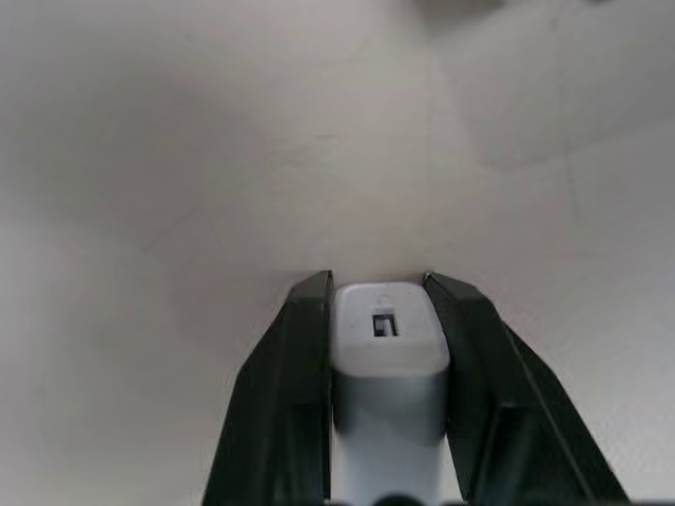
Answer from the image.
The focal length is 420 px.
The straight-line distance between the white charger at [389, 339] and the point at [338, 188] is 37 mm.
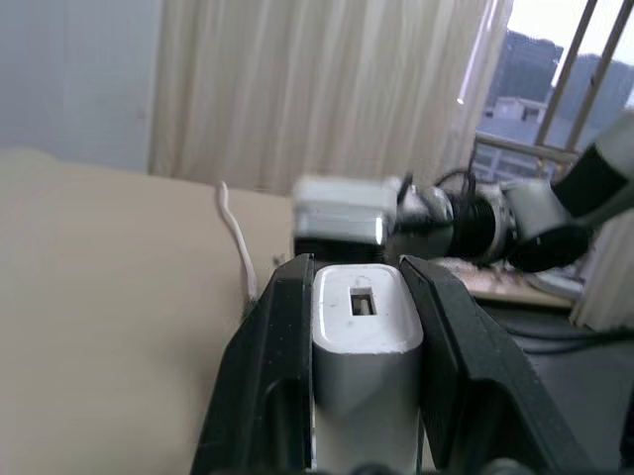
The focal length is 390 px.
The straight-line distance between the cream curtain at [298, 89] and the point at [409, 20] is 367 mm.
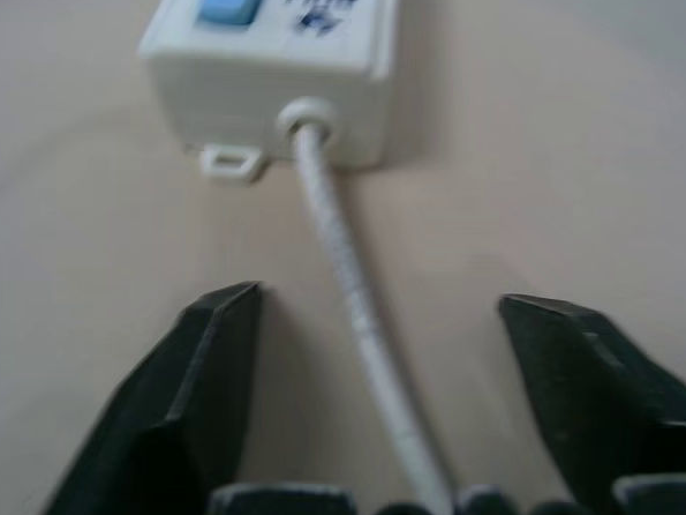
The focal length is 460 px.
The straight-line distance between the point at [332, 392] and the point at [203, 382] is 47 mm.
